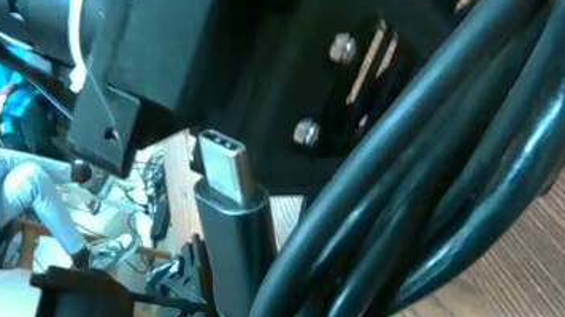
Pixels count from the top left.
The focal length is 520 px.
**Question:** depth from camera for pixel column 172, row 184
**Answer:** 68.3 centimetres

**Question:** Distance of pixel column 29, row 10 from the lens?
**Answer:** 12.6 centimetres

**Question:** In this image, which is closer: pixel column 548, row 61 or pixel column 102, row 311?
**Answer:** pixel column 548, row 61

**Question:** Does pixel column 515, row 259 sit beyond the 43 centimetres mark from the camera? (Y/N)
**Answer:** N

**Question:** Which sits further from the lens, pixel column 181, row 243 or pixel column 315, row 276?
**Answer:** pixel column 181, row 243

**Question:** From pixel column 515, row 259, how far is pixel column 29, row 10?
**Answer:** 26.9 centimetres

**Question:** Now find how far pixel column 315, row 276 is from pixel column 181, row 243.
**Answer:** 53.4 centimetres

